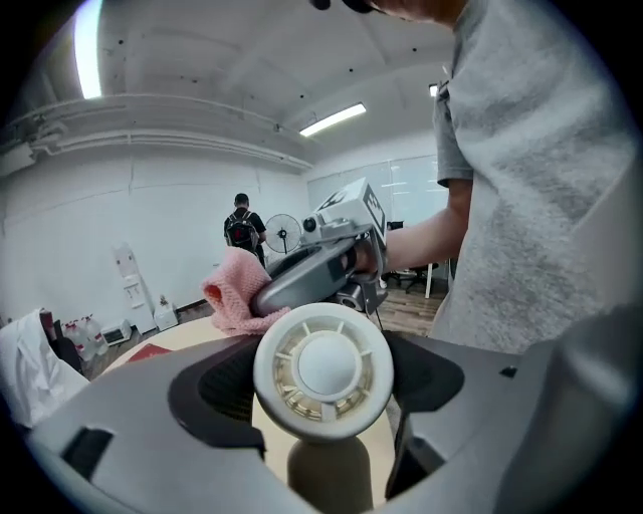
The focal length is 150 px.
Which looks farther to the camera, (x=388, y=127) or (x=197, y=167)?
(x=388, y=127)

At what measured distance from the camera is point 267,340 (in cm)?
9.1

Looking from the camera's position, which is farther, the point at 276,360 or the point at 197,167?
the point at 197,167

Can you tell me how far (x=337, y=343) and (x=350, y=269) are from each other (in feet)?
0.259

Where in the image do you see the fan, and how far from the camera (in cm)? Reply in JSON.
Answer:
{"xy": [322, 370], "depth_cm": 8.4}

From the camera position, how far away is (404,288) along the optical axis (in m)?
2.316

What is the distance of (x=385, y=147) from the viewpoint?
2.630 metres

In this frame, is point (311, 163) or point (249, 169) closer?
point (249, 169)

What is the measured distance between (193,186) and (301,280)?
3257mm

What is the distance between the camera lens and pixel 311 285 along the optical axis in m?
0.116

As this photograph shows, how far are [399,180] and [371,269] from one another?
3.361 metres

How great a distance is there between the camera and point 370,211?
0.159 m

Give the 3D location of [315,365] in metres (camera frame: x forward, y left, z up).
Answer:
(0.086, 0.003, -0.069)

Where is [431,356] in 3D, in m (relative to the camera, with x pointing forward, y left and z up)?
(0.061, -0.058, -0.051)

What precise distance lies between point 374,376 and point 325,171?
4.200 m

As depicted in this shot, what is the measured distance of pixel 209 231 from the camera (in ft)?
7.844

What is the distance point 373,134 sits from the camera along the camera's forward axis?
2.663 meters

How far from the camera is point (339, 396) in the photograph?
7.5 centimetres

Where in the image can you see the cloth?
[239,292]
